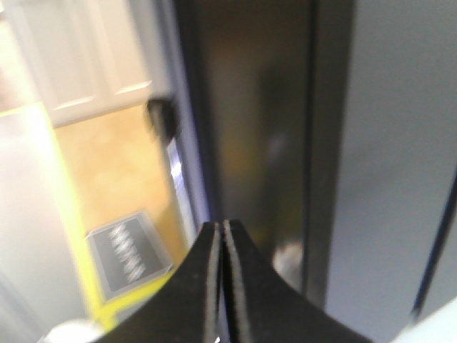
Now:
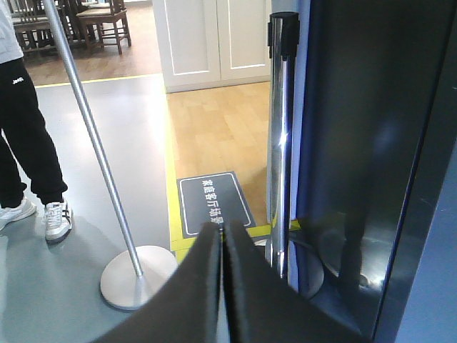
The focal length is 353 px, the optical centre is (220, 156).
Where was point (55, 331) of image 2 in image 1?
out of view
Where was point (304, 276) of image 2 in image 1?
hidden
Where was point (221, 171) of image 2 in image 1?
[132, 211]
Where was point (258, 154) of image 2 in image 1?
[164, 184]
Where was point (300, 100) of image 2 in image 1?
[194, 148]
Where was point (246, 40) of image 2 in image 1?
[129, 60]
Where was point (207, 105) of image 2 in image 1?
[101, 135]
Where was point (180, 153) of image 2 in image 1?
[81, 201]
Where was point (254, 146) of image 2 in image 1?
[159, 176]
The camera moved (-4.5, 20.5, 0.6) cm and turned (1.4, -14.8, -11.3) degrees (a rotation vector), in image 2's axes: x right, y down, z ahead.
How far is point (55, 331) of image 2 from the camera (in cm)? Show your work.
In image 1: out of view, so can't triangulate
Depth ≈ 114.8 cm
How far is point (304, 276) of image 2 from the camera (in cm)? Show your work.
In image 1: hidden, so can't triangulate
Depth ≈ 121.3 cm
